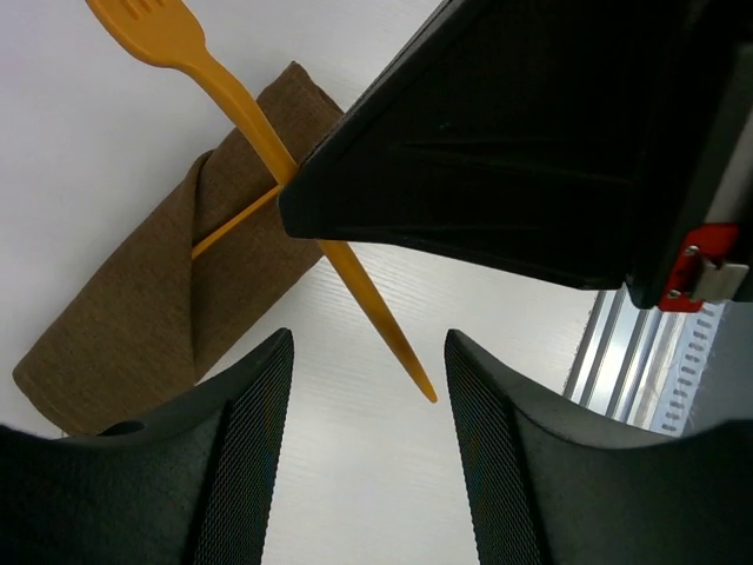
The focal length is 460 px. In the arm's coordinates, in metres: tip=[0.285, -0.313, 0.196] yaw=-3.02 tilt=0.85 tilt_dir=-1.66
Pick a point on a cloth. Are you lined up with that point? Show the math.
Cloth: at (155, 318)
Where the gripper would land if lowered straight down: (311, 299)
Error right in the image ≈ -0.094 m
Error up in the image ≈ -0.007 m
Image right, in the arm's axes = (cos(yaw), sin(yaw)) = (cos(-3.02), sin(-3.02)) = (-0.993, -0.121)
Image up, in the arm's axes = (-sin(yaw), cos(yaw)) = (0.121, -0.993)
Move = error right × image right + error up × image up = -0.094 × (-0.993, -0.121) + (-0.007) × (0.121, -0.993) = (0.092, 0.018) m
Goal = tip + move = (0.285, -0.313) + (0.092, 0.018) = (0.377, -0.295) m
Distance to move = √(0.092² + 0.018²) = 0.094 m
Lined up (within 0.02 m)? 0.094 ≥ 0.02, so no
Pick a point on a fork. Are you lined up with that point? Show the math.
Fork: at (160, 32)
Where the gripper would land if lowered straight down: (311, 299)
Error right in the image ≈ -0.053 m
Error up in the image ≈ 0.075 m
Image right, in the arm's axes = (cos(yaw), sin(yaw)) = (cos(-3.02), sin(-3.02)) = (-0.993, -0.121)
Image up, in the arm's axes = (-sin(yaw), cos(yaw)) = (0.121, -0.993)
Move = error right × image right + error up × image up = -0.053 × (-0.993, -0.121) + 0.075 × (0.121, -0.993) = (0.062, -0.068) m
Goal = tip + move = (0.285, -0.313) + (0.062, -0.068) = (0.347, -0.381) m
Distance to move = √(0.062² + (-0.068)²) = 0.092 m
Lined up (within 0.02 m)? 0.092 ≥ 0.02, so no
